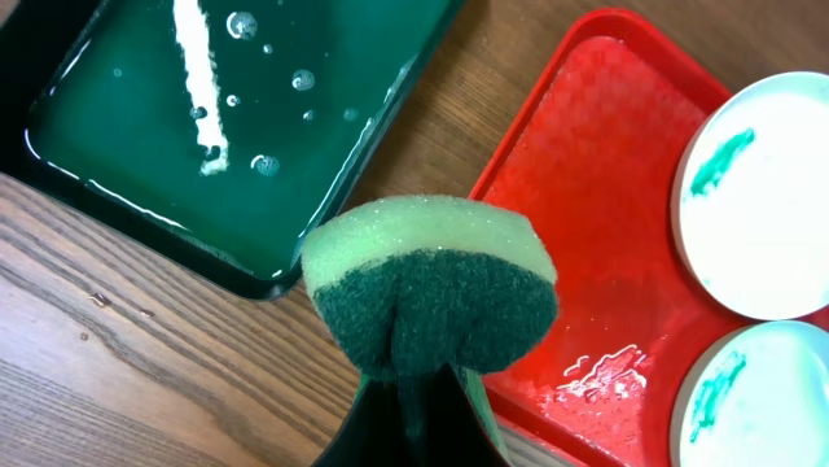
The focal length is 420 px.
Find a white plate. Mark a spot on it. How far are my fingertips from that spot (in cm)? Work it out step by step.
Where the fingertips would meet: pixel (410, 383), depth: about 9.5 cm
White plate: pixel (749, 203), depth: about 33.1 cm
Ahead = object depth - fingertip depth = 33.1 - 9.5 = 23.6 cm
Right of the fingertips: about 26.7 cm
Down from the fingertips: about -5.9 cm
Straight-line distance = sqrt(ahead^2 + right^2 + down^2) = sqrt(23.6^2 + 26.7^2 + (-5.9)^2) = 36.1 cm
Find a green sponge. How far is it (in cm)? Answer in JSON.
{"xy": [428, 266], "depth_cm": 7.5}
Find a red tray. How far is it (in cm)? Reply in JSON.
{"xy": [619, 104], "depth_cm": 31.3}
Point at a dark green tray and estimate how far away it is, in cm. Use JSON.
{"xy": [153, 91], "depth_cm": 25.0}
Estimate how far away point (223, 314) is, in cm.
26.2
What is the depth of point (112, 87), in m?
0.245
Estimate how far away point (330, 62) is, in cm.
27.0
